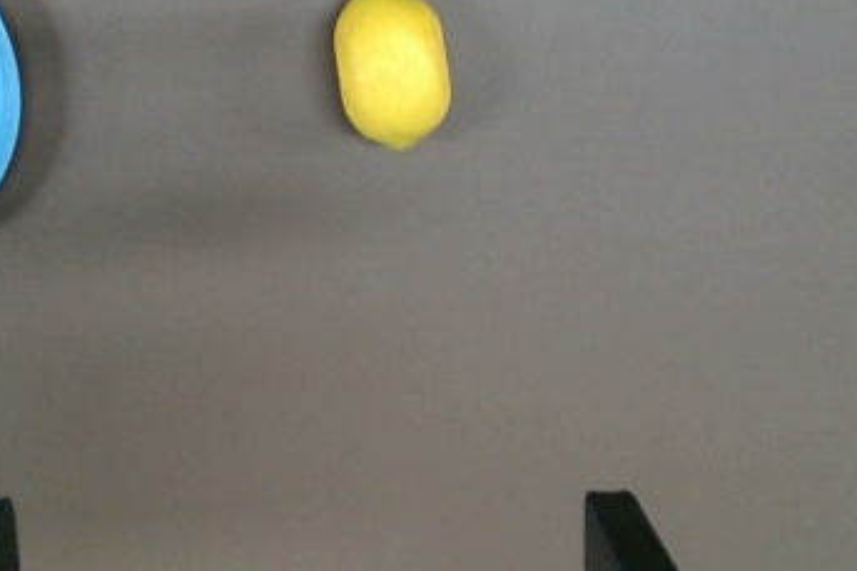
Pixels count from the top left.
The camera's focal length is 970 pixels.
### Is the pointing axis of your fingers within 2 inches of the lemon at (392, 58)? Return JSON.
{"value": false}

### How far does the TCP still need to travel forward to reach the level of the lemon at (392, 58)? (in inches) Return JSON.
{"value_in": 13.1}

